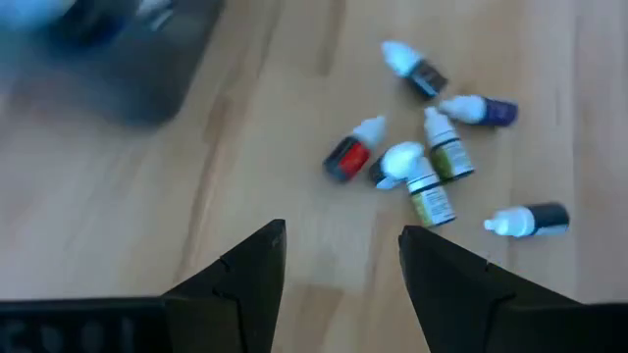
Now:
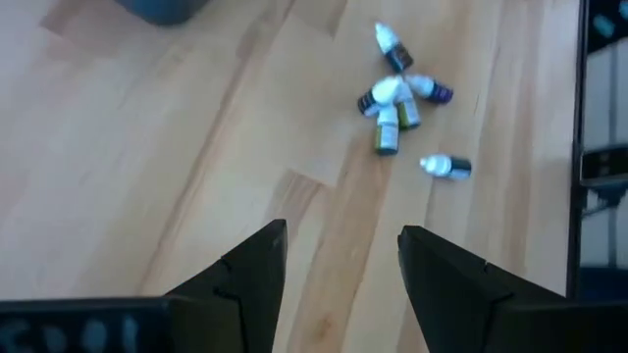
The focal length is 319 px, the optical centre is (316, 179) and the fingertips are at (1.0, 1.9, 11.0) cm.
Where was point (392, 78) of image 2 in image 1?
[420, 114]
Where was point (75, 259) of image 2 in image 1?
out of view
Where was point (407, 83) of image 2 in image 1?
[444, 114]
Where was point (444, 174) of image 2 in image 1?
[525, 233]
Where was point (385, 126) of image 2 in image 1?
[424, 193]
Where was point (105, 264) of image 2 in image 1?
out of view
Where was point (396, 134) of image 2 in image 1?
[444, 197]
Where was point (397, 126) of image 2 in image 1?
[439, 182]
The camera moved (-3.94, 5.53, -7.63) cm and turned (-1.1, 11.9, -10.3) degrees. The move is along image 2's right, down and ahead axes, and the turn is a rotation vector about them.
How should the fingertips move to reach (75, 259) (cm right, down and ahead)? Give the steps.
Same point in image 1: out of view, so can't triangulate
Estimated depth ≈ 17.9 cm
Right of the camera ≈ -13.8 cm
Down from the camera ≈ 4.6 cm
Offset = (right, down, depth) - fingertips = (-13.8, 4.6, 17.9) - (1.0, 1.9, 11.0) = (-14.8, 2.7, 6.9) cm
Between the fingers? no
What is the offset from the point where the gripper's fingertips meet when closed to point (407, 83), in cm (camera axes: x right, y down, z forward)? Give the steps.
Same point in image 1: (444, 114)
Lens distortion: small
With the camera's turn undone = (444, 114) rotated by (1.1, -11.9, 10.3) degrees = (382, 129)
Disparity in y = 129 - 83 = 46 px
Pixels from centre = 129 - 179 = -50 px
Depth = (focal length · move down - pixels from centre · move ahead) / disparity = (319 · 5.53 - (-50) · (-7.63)) / 46 = (1764.07 - 381.5) / 46 = 1382.57 / 46 = 30.1 cm
Right of the camera = (x - centre x) · depth / focal length = (407 - 316) · 30.1 / 319 = 8.6 cm
Down from the camera = (y - centre y) · depth / focal length = (83 - 179) · 30.1 / 319 = -9.1 cm
Offset = (right, down, depth) - fingertips = (8.6, -9.1, 30.1) - (1.0, 1.9, 11.0) = (7.6, -11.0, 19.1) cm
Between the fingers? no
